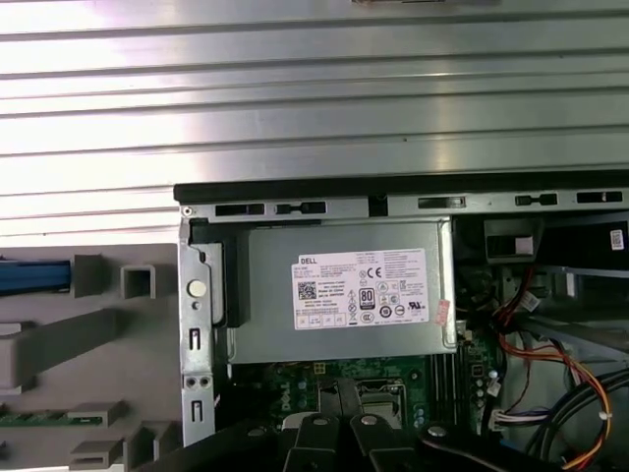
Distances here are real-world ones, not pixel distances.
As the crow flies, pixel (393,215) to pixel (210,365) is 12.7 cm.
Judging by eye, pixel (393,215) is 21.5 cm from the camera.
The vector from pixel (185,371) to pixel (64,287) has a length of 19.3 cm.
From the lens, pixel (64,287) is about 32.8 cm away.
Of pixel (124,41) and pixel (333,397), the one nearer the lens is pixel (333,397).
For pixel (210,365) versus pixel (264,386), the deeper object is pixel (264,386).
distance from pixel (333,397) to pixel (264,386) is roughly 17.8 cm
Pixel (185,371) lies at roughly 20.4 cm from the camera.
